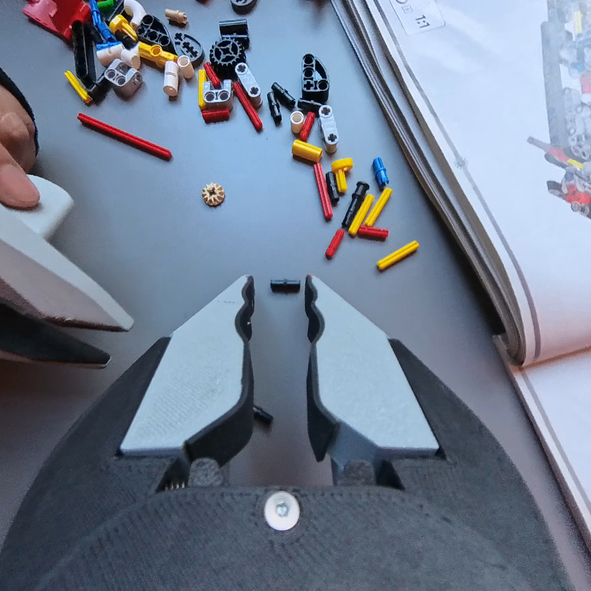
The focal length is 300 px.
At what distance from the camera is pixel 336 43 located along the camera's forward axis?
18.2 centimetres

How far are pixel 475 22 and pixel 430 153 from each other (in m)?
0.078

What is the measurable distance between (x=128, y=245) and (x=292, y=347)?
0.111 metres

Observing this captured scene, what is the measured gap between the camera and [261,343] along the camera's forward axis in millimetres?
157

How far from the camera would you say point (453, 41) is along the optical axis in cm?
16.5

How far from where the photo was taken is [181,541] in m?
0.043

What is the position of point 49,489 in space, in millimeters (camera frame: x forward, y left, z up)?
(52, 47, -37)

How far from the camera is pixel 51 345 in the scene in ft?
0.366

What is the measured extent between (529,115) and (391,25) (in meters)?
0.085

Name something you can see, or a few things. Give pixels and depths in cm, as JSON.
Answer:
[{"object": "dark table", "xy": [164, 259], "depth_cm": 16.6}, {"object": "small black pin", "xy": [285, 285], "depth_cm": 15.7}, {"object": "open instruction booklet", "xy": [558, 146], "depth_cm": 15.1}]

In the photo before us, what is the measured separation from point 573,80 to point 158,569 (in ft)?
0.803

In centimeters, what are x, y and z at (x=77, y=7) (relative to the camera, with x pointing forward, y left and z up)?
(18.2, 13.4, 17.5)

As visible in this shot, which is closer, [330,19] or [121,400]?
[121,400]

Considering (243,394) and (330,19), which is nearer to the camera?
(243,394)

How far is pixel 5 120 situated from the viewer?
0.406ft

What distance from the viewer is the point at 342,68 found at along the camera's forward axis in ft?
0.589

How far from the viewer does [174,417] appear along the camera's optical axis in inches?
2.63

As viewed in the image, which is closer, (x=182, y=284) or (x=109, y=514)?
(x=109, y=514)
